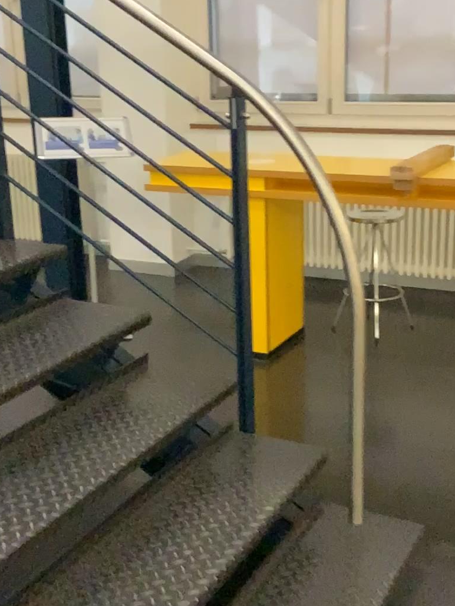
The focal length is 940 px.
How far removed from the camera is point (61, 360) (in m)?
2.55

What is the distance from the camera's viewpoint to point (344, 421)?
11.8 ft

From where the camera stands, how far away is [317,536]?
2612 millimetres

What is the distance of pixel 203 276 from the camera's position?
9.30 feet

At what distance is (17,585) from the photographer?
2231 millimetres

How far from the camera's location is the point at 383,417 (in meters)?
3.68

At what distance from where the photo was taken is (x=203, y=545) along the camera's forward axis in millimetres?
2208

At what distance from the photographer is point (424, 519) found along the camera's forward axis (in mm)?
2929

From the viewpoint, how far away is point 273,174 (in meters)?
4.22

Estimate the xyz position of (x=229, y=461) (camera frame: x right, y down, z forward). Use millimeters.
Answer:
(6, 445, 2641)
